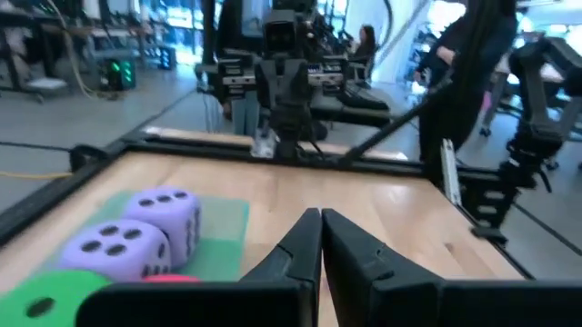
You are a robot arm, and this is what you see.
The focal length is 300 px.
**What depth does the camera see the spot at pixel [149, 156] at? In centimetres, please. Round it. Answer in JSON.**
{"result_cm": 65}

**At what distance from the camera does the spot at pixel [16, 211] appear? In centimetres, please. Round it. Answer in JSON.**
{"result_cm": 42}

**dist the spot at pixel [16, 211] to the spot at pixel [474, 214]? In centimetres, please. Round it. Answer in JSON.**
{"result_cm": 93}

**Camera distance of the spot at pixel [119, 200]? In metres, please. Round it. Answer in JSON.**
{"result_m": 0.49}

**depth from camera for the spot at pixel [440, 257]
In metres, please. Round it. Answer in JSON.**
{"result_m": 0.45}

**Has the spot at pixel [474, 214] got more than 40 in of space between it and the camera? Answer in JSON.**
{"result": false}

